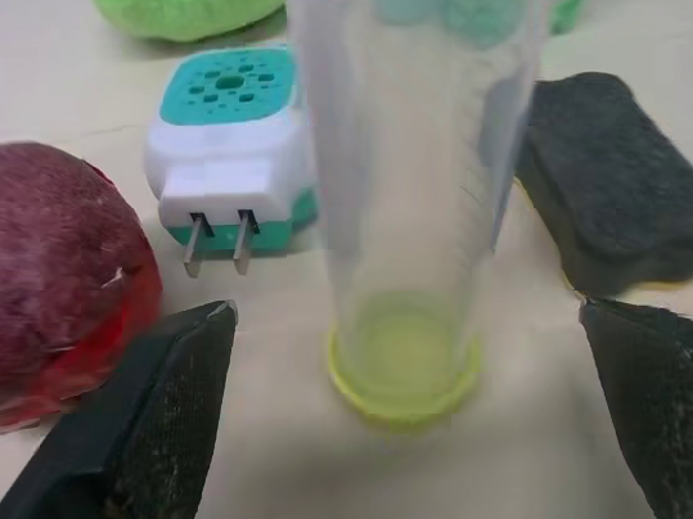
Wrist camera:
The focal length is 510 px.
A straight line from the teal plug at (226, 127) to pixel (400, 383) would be 0.088 m long.
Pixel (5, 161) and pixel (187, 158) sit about 0.047 m from each other.
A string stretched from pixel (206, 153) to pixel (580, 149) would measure 0.108 m.
